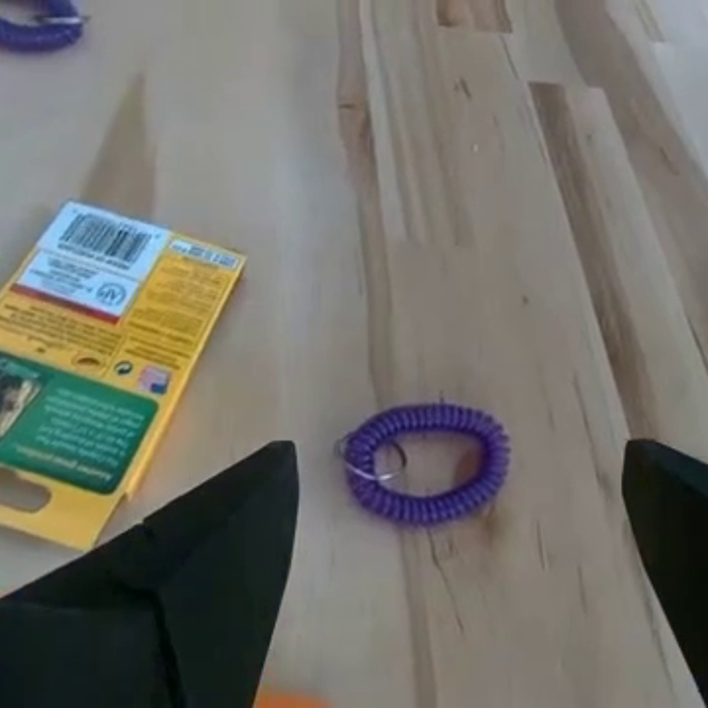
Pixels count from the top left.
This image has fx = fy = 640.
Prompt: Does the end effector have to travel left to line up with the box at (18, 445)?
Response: Yes.

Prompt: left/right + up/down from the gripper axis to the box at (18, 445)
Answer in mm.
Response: Left by 131 mm / down by 38 mm.

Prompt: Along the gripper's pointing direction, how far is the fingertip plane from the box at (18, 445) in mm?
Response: ~72 mm.

